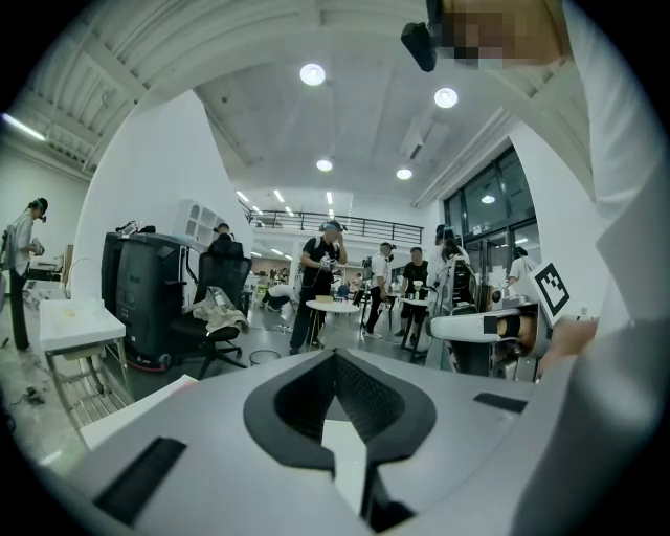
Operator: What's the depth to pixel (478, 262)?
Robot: 383.4cm
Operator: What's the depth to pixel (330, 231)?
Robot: 200.4cm
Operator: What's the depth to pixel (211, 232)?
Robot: 271.4cm
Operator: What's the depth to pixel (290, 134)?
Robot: 474.0cm
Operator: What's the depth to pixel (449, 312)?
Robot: 124.2cm
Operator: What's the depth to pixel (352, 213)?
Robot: 749.2cm
